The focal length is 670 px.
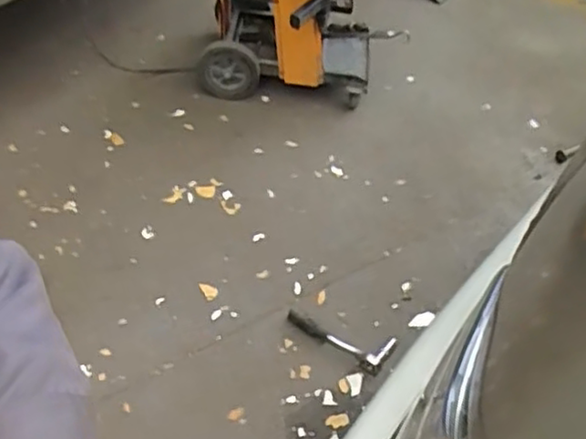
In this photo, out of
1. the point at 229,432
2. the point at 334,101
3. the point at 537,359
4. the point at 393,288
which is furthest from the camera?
the point at 334,101

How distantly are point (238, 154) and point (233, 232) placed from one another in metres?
0.329

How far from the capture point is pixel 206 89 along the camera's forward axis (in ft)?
6.981

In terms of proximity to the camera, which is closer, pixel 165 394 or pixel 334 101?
pixel 165 394

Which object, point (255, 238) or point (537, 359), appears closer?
point (537, 359)

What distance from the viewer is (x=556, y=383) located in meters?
0.368

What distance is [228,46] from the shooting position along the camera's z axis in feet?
6.647

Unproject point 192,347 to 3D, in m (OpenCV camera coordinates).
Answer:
(-0.232, 0.296, 1.550)

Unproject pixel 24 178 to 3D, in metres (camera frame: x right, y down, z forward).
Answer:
(-0.721, -0.109, 1.780)

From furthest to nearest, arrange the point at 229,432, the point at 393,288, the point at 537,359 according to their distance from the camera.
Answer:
1. the point at 393,288
2. the point at 229,432
3. the point at 537,359

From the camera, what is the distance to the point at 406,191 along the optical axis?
198.3cm

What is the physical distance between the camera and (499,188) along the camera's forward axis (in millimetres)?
2043

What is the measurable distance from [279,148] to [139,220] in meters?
0.501

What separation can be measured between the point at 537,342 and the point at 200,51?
5.964ft

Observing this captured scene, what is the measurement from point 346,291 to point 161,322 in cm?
46.6

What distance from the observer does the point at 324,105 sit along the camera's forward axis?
83.91 inches

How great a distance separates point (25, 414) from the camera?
11.77 inches

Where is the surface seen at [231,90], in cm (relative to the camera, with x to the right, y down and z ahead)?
(-19.5, -40.7, 211.6)

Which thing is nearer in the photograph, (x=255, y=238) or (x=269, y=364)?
(x=269, y=364)

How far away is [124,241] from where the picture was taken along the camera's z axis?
1.710 m

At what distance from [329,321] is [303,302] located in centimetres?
8.4

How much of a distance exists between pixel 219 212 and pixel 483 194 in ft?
2.615

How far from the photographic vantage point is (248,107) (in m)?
2.118
